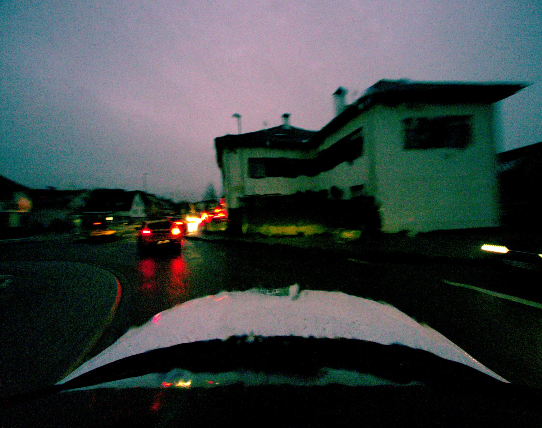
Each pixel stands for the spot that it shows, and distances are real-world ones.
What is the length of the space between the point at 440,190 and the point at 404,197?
2093 mm

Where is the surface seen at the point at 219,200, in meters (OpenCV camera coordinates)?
(-9.73, -2.06, 35.77)

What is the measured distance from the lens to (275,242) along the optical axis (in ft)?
33.5

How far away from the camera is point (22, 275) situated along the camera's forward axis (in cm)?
563

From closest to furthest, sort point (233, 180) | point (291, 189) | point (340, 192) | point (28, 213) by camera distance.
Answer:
point (340, 192)
point (233, 180)
point (291, 189)
point (28, 213)

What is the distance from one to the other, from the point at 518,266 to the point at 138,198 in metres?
72.6

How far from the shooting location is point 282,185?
18.2 meters

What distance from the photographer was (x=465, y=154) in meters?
11.3

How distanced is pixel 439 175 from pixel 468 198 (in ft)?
6.73

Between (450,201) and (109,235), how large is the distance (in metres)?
23.2

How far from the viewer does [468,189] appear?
11.4 meters

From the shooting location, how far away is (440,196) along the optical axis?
1126 cm

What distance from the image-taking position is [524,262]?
12.8 ft

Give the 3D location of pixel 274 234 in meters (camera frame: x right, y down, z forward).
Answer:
(-0.02, 1.34, 12.78)

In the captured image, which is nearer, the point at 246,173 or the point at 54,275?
the point at 54,275

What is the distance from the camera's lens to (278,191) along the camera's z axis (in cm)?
1811

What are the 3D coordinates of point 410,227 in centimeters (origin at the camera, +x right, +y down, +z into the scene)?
(750, 79, 1121)

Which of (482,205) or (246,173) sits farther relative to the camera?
(246,173)

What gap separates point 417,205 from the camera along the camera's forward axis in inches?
441

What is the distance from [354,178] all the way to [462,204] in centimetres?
586

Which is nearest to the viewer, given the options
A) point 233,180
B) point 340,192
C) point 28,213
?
point 340,192

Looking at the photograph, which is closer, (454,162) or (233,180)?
(454,162)

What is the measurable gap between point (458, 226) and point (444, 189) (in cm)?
218
